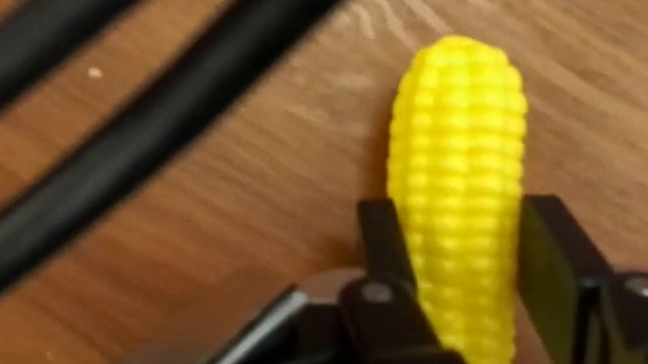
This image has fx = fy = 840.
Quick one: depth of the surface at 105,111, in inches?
approx. 7.4 inches

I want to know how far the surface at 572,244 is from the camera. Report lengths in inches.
approx. 5.8 inches

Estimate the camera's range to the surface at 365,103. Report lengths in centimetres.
approx. 19.2 centimetres

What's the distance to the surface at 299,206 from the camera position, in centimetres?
approx. 18.9 centimetres

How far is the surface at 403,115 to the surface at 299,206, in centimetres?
approx. 3.1 centimetres

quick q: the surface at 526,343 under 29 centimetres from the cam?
yes

